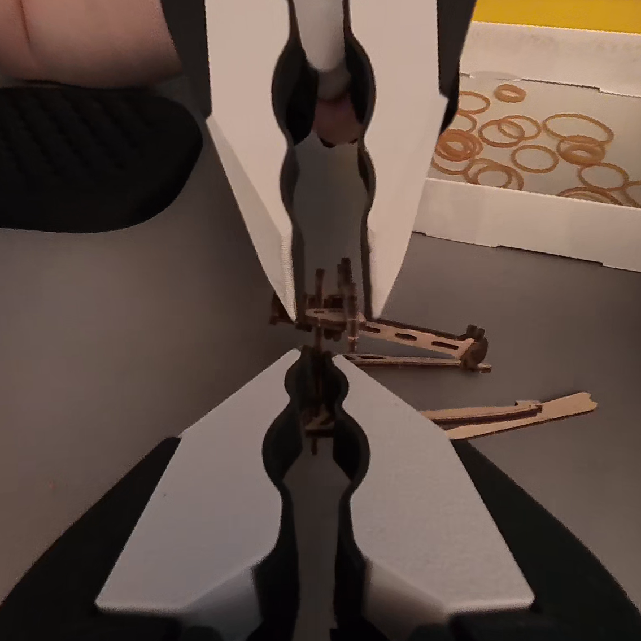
d_depth(the spot at pixel (25,399), the spot at pixel (226,127)) = 55 mm
the spot at pixel (95,555) z-depth = 66 mm
true distance the spot at pixel (320,325) to the spot at pixel (95,555) = 91 mm
camera-to-spot at pixel (320,325) distance = 143 mm
distance camera to the spot at pixel (585,535) = 153 mm
the spot at pixel (25,399)–the spot at pixel (226,127) distance = 149 mm
